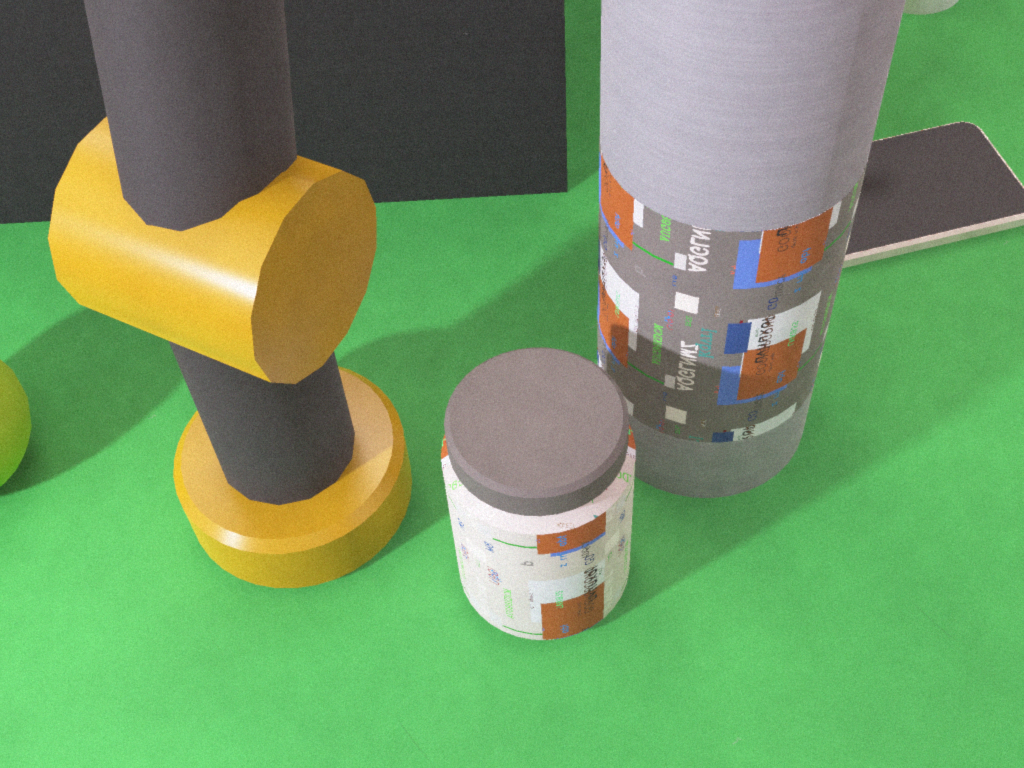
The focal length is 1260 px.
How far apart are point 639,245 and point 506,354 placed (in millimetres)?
59

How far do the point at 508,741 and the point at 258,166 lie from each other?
225 mm

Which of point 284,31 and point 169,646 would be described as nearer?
point 284,31

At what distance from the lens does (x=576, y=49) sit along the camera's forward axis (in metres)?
0.691

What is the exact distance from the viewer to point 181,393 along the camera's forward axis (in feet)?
1.836

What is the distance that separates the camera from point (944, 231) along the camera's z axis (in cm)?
58.6

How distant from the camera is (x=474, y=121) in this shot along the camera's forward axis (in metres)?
0.586

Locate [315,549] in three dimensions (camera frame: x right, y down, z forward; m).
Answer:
(-0.074, 0.062, 0.474)

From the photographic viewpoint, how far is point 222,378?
41.8cm

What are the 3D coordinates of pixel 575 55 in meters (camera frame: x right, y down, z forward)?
(0.035, -0.179, 0.688)

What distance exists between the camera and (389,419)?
1.648ft

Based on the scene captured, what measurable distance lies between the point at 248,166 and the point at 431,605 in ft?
0.663

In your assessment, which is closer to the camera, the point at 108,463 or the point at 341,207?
the point at 341,207

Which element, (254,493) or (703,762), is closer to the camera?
(703,762)

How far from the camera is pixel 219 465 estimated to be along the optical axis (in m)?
0.493

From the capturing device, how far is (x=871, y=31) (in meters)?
0.343

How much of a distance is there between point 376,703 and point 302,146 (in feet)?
0.879

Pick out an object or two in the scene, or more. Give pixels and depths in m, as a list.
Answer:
- jar (540,491): 0.398 m
